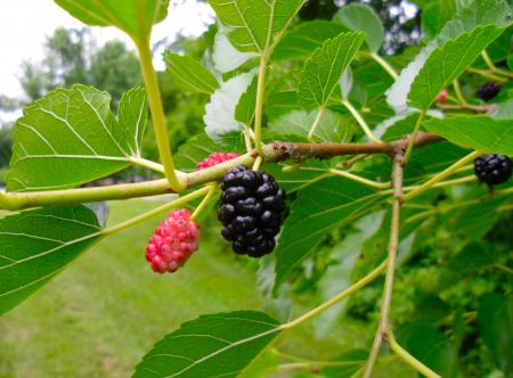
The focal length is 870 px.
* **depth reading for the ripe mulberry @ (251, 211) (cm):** 21.1
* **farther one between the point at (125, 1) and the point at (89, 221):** point at (89, 221)
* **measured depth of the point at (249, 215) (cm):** 21.1
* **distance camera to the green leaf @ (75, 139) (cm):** 21.5
